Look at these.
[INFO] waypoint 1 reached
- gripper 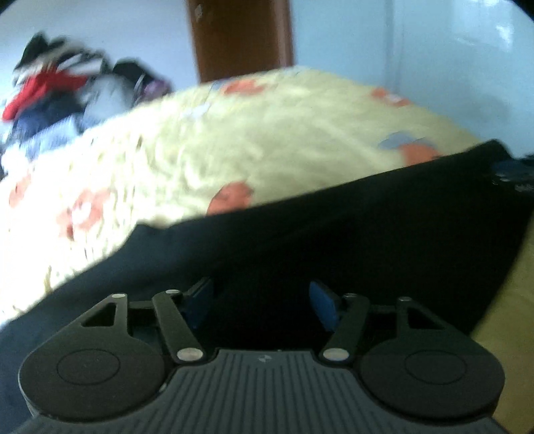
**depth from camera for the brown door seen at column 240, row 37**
about 183.5 centimetres

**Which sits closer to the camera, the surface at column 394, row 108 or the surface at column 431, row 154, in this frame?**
the surface at column 431, row 154

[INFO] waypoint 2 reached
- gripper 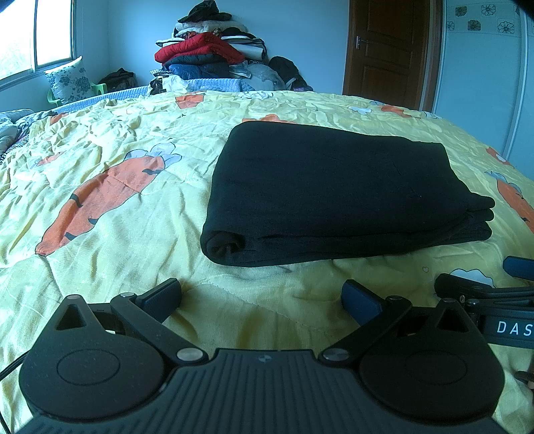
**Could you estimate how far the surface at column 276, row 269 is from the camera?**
about 15.7 centimetres

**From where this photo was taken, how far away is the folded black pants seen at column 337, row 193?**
about 18.9 centimetres

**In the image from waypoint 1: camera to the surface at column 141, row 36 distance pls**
about 148.9 centimetres

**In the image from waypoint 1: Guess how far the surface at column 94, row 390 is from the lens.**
about 3.8 centimetres

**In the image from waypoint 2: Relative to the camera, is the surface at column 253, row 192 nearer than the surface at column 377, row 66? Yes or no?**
yes

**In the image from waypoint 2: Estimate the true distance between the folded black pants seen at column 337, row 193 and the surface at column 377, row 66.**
about 250.3 centimetres

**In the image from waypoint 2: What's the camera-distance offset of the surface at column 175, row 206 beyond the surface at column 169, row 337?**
about 14.6 centimetres

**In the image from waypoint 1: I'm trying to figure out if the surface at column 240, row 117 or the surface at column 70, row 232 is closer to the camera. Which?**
the surface at column 70, row 232

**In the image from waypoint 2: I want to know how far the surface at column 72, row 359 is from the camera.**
about 4.4 centimetres

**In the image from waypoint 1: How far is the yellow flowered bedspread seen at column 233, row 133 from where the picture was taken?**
about 34.0 centimetres

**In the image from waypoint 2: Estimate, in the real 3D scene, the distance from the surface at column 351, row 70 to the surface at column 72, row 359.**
about 260.8 centimetres

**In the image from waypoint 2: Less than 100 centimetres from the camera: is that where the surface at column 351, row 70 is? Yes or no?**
no

